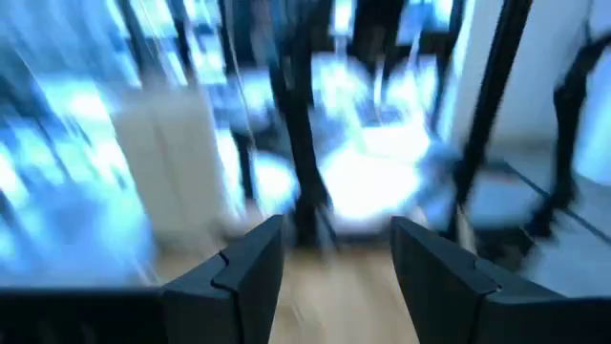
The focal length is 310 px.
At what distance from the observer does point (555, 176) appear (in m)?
0.74

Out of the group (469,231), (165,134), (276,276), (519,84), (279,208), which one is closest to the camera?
(276,276)

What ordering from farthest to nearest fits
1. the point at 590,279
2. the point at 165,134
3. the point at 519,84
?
1. the point at 519,84
2. the point at 590,279
3. the point at 165,134

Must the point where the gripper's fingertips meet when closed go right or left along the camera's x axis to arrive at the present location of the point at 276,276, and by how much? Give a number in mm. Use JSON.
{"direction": "left", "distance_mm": 20}

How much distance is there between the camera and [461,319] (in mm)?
65

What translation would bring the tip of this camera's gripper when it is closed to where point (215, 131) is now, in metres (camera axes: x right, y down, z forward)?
(-0.169, -0.094, 0.415)

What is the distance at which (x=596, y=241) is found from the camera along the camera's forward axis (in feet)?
6.39

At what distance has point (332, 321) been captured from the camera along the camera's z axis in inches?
23.11

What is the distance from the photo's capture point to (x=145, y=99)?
41.9 cm

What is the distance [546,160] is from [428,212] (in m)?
3.00

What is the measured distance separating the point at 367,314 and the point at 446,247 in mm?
587

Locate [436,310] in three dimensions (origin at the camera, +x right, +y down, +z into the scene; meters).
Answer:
(0.031, 0.033, 0.075)

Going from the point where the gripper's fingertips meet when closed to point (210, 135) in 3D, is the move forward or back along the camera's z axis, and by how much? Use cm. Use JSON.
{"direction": "forward", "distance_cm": 39.8}

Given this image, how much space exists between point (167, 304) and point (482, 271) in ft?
0.20

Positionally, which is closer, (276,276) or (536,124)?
(276,276)

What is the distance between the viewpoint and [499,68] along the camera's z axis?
1.849ft

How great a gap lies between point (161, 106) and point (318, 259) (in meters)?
0.48

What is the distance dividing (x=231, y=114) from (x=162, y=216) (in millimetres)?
714

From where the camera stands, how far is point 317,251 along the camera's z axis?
29.62 inches

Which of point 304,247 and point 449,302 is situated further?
point 304,247

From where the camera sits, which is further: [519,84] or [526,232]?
[519,84]

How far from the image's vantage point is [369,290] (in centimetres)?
65.5

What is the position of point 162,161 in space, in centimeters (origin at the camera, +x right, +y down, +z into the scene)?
(-22.3, -2.0, 47.1)

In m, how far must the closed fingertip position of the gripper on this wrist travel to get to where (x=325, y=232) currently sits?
0.68

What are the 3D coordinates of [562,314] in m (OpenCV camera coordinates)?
(0.035, 0.019, 0.041)

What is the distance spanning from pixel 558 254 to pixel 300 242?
1886 mm

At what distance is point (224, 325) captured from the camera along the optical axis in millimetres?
54
